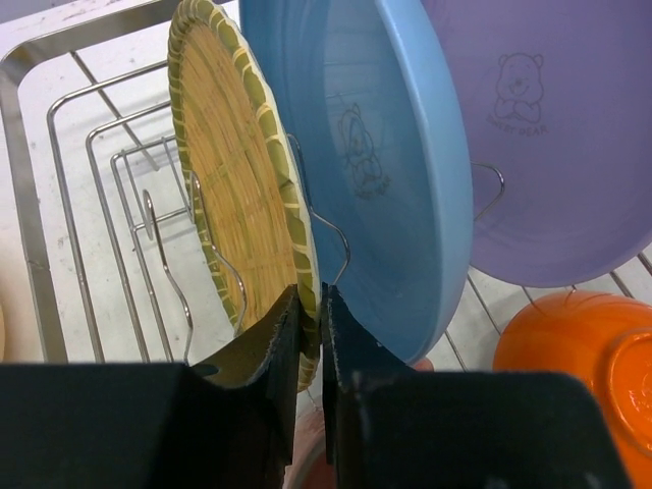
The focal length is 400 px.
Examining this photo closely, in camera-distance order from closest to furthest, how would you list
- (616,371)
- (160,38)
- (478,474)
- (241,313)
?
(478,474)
(616,371)
(241,313)
(160,38)

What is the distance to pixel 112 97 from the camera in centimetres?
33.8

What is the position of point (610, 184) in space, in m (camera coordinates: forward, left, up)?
(0.160, -0.113, 0.026)

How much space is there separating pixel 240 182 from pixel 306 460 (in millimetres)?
132

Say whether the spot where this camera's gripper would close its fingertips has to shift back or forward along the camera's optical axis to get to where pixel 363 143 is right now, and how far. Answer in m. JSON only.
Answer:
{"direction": "forward", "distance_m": 0.033}

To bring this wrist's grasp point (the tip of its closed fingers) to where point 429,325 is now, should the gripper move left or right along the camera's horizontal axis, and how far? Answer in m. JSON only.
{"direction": "right", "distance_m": 0.039}

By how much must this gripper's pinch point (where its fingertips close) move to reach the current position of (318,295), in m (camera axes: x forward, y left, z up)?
(-0.025, -0.004, 0.010)

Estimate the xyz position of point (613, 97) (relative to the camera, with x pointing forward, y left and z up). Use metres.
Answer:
(0.154, -0.110, 0.059)

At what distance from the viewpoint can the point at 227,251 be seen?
0.244 m

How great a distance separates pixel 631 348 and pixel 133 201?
1.072 feet

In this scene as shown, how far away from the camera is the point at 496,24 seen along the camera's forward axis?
0.195 meters

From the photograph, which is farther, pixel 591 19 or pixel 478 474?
pixel 591 19

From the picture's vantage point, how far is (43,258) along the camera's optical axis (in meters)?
0.177

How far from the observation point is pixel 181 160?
246mm

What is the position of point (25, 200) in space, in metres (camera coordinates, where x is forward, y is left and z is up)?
(0.184, 0.144, 0.022)

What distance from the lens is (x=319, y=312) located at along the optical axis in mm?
125

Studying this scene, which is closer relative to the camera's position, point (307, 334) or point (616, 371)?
point (307, 334)

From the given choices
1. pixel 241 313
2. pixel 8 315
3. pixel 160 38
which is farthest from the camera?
pixel 160 38

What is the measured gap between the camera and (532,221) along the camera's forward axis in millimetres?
200

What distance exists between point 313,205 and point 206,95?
8.1 cm

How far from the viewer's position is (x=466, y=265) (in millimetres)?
111

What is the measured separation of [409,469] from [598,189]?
178mm

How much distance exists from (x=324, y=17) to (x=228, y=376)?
0.159 m

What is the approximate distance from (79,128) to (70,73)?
0.062 metres

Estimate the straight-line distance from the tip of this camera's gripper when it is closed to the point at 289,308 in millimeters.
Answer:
30

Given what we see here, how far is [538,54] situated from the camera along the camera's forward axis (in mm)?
184

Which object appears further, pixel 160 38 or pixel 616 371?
pixel 160 38
